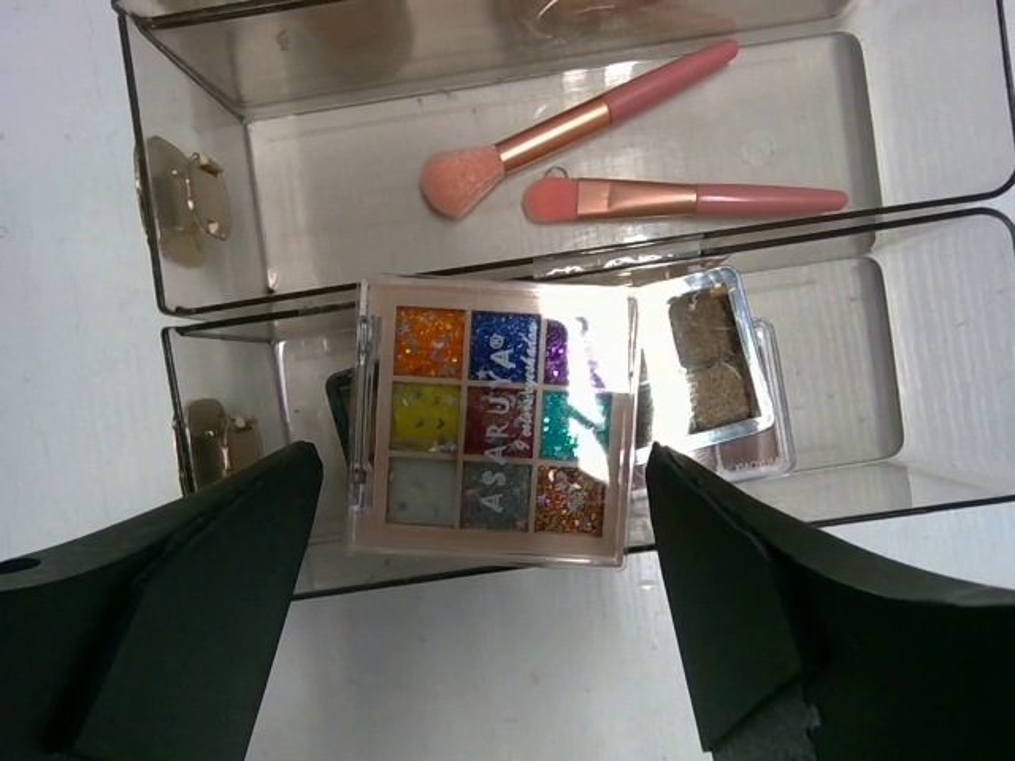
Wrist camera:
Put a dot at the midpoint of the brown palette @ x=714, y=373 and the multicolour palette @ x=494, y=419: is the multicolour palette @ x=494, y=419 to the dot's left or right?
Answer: left
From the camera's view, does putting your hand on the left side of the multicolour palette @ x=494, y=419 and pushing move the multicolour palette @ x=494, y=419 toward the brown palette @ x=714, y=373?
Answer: yes
